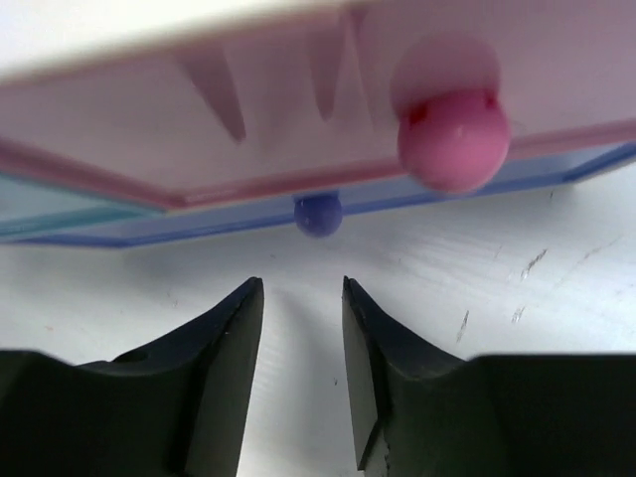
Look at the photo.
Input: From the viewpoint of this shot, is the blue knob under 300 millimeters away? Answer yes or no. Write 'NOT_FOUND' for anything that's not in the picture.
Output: Yes.
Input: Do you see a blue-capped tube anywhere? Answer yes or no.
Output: No.
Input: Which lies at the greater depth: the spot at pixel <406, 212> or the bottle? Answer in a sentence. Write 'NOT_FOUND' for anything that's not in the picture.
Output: NOT_FOUND
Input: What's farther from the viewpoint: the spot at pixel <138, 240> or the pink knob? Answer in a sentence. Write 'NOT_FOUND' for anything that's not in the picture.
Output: I think the spot at pixel <138, 240>.
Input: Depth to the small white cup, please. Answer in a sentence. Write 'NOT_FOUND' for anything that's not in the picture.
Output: NOT_FOUND
